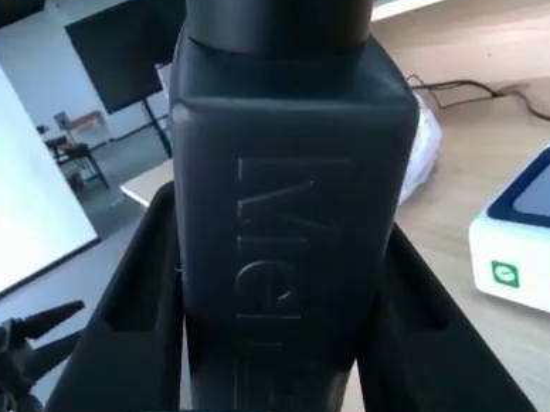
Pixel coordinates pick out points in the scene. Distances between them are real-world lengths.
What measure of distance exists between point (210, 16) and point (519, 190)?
1.047 ft

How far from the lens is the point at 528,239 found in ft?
0.965

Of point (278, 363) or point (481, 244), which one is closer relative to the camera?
point (278, 363)

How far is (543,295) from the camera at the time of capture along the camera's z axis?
30.0 cm

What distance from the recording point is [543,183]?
13.12 inches

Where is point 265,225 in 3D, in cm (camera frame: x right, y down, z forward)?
(-0.2, 0.3, 7.3)

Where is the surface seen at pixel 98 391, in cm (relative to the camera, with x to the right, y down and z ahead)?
(-2.6, 2.8, 6.6)

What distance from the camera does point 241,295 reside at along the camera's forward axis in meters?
0.082

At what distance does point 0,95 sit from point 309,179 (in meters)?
3.583

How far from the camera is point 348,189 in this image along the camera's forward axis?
0.070m

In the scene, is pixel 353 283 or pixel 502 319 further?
pixel 502 319

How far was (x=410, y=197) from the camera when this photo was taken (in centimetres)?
52.6

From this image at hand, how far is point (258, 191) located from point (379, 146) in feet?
0.060

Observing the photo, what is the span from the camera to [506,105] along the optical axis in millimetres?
655

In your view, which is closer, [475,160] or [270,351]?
[270,351]

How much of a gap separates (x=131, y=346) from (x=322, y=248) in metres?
0.035

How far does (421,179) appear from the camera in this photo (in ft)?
1.734

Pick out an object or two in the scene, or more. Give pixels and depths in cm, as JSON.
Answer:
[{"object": "bottle", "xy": [281, 225], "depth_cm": 7.4}]
